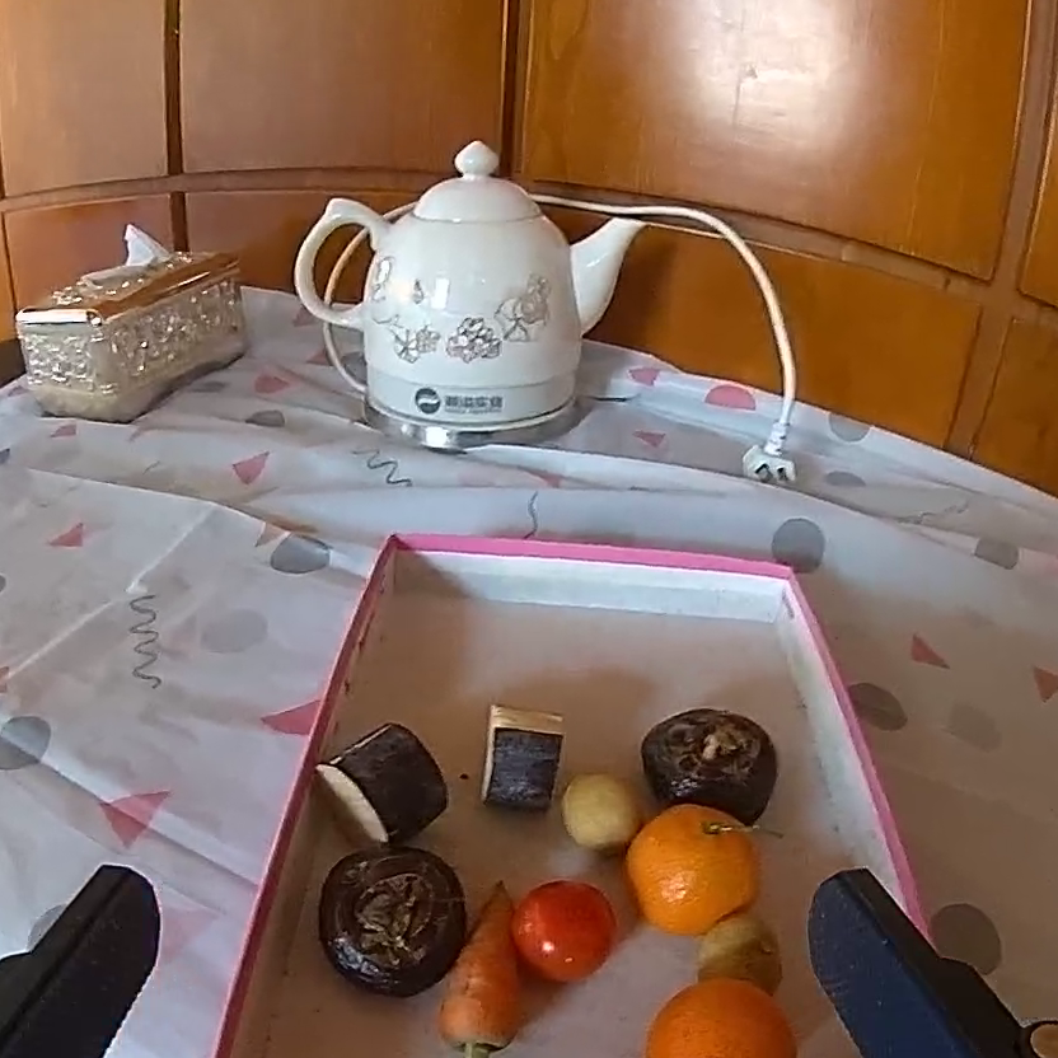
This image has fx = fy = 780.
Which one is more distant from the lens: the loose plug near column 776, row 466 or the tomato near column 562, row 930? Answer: The loose plug
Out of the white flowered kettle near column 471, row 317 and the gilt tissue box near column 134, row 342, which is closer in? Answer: The white flowered kettle
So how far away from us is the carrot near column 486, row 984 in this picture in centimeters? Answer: 18.9 centimetres
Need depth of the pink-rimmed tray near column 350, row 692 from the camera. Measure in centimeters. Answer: 28.5 centimetres
